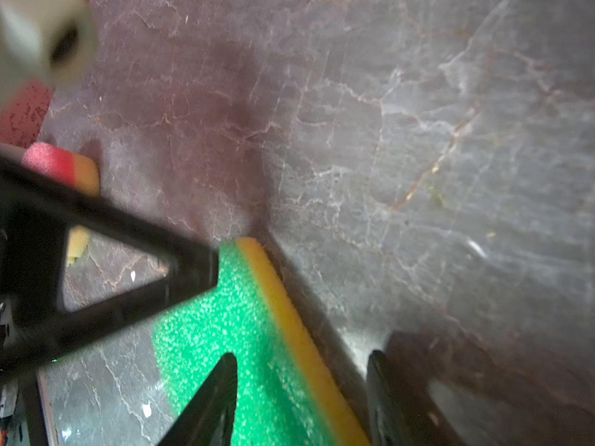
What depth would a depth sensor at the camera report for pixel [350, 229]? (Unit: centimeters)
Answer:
about 11 cm
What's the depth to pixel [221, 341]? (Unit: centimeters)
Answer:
about 12 cm
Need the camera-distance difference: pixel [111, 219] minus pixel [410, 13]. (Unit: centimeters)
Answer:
about -3 cm
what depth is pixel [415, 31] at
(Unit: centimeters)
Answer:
about 11 cm
